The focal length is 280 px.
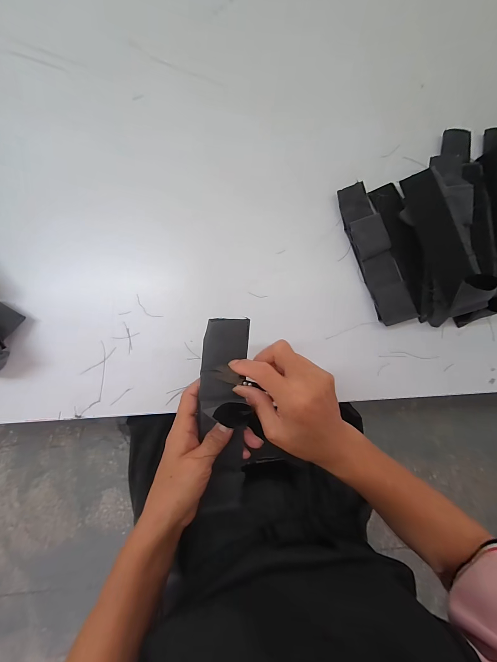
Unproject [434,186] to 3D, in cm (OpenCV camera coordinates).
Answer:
(24.5, -19.1, 36.3)

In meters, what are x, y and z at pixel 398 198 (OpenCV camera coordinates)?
(0.209, -0.185, 0.385)

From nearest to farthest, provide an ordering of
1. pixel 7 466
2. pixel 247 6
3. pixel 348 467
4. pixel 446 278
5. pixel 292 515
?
pixel 348 467 → pixel 292 515 → pixel 446 278 → pixel 247 6 → pixel 7 466

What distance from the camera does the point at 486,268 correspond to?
0.385 meters

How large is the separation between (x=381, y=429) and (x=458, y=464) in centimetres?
37.4

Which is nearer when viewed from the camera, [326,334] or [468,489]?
[326,334]

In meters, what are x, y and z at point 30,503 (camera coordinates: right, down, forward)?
(-0.876, 0.693, 1.112)

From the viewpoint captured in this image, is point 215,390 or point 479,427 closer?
point 215,390

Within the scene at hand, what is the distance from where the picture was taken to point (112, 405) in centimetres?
35.7

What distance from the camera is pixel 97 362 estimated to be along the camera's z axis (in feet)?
1.176

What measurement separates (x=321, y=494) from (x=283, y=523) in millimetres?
69

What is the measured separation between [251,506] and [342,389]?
0.184m

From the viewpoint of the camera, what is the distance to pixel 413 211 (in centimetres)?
37.8

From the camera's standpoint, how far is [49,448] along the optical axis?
3.659 ft

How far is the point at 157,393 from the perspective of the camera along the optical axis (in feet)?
1.184

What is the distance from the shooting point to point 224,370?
0.863 ft

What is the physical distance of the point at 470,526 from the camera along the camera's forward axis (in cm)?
26.5

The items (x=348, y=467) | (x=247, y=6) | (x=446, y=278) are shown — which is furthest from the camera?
(x=247, y=6)

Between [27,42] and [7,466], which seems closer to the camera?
[27,42]

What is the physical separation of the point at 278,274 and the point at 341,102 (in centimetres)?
29.9

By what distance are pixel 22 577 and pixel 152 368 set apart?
1482 millimetres

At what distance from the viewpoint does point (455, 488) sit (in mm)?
1184

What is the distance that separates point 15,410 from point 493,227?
67.7 centimetres
